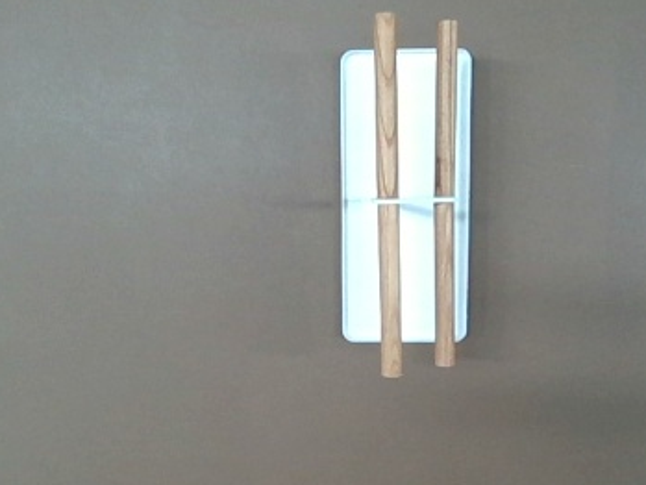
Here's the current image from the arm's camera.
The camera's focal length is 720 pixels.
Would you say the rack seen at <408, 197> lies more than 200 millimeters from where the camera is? yes
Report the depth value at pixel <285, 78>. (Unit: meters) 0.597 meters
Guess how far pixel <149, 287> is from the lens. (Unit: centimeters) 61.4 centimeters
